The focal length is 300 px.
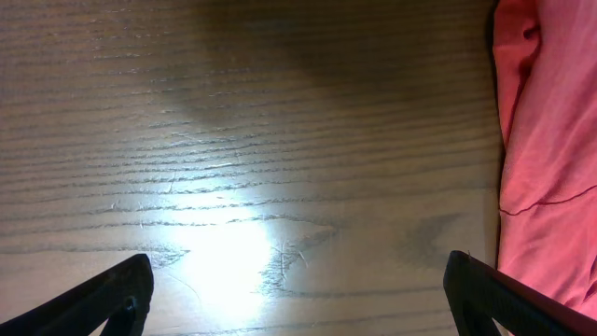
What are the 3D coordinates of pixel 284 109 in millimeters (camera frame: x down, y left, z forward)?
(-29, 5, 152)

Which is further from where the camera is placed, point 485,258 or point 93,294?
point 485,258

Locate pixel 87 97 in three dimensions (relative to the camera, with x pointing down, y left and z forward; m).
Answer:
(-0.032, 0.097, 0.139)

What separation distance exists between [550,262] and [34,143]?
30.4 centimetres

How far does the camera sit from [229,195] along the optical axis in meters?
0.16

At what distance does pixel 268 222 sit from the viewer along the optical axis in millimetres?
171

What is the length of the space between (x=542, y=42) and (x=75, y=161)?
22.8 centimetres

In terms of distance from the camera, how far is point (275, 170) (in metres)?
0.16

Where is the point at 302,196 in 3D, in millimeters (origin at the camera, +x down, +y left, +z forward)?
(17, -4, 169)

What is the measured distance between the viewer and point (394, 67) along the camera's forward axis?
0.500 feet

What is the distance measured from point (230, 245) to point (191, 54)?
10.3cm

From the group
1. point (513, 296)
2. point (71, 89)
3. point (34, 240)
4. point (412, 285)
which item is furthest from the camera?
point (412, 285)

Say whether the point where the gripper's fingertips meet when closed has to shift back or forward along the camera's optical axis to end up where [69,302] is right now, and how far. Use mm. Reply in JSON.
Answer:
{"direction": "back", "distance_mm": 29}

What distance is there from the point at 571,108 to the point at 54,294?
0.30 metres

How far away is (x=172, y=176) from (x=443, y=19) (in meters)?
0.16

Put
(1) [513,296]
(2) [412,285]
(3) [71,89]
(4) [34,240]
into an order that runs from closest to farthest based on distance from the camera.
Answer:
(1) [513,296] < (3) [71,89] < (4) [34,240] < (2) [412,285]

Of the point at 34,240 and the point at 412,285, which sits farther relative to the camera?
the point at 412,285

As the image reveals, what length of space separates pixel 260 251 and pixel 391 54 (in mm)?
128

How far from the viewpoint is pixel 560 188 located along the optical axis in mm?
174

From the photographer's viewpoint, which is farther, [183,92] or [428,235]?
[428,235]

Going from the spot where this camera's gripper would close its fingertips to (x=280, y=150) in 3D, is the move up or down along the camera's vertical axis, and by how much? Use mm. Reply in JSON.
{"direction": "up", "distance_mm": 43}

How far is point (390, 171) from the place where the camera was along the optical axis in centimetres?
17.1

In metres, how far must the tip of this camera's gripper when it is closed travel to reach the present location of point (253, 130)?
0.08

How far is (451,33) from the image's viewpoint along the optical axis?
0.493 feet

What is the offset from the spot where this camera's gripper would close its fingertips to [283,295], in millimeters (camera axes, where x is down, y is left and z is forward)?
(45, 8, 94)

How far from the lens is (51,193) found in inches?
5.95

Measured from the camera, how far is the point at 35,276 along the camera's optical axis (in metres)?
0.16
